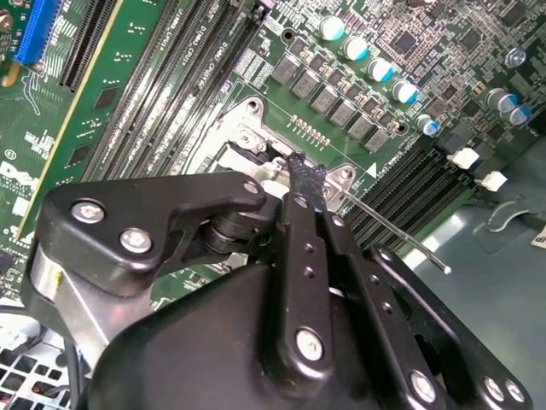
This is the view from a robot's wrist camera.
[request] Compute the depth of the spot at x=123, y=161 in camera coordinates.
[reply] 16.1 centimetres
[request] Would the spot at x=43, y=143 be more than 9.8 centimetres from the camera in this shot?
[reply] yes
[request] From this vantage point, how far off is the spot at x=527, y=245?
[reply] 14.3 centimetres
[request] Does the spot at x=111, y=238 appear closer to the camera than the spot at x=445, y=135 in this picture?
[reply] yes
[request] Length of the straight line joining the spot at x=43, y=143 and the spot at x=106, y=147?
[reply] 3.2 centimetres
[request] In this picture, how far from the camera is the spot at x=106, y=147?
[reply] 15.5 centimetres
[request] Tell me the distance from the camera to the spot at x=132, y=115.
[reply] 14.9 centimetres
[request] From the spot at x=123, y=161, how far is the spot at x=445, y=135?
[reply] 14.6 centimetres
